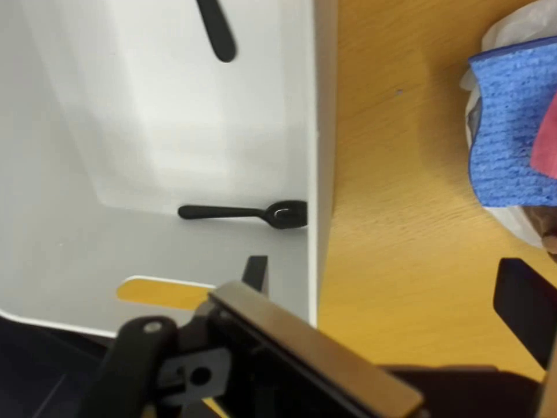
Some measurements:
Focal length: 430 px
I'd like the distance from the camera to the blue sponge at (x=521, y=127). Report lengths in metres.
0.297 metres
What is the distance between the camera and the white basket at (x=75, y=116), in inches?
17.3 inches
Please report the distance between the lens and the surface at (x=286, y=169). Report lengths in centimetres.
41.8 centimetres
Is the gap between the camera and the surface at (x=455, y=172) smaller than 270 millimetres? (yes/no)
No
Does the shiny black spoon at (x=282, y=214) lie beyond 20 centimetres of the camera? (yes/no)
Yes
